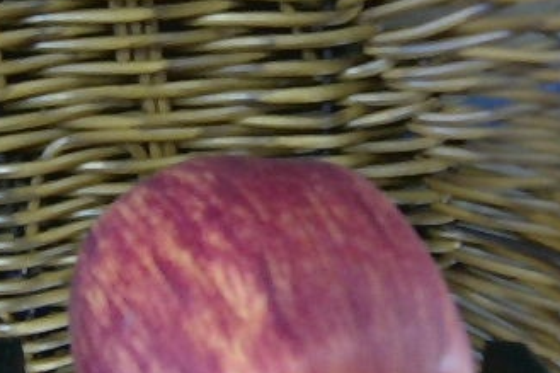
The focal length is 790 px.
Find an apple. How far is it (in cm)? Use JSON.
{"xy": [274, 355], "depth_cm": 10.1}
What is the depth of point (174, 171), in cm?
13.7
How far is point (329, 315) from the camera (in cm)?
10.4
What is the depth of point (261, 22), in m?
0.152
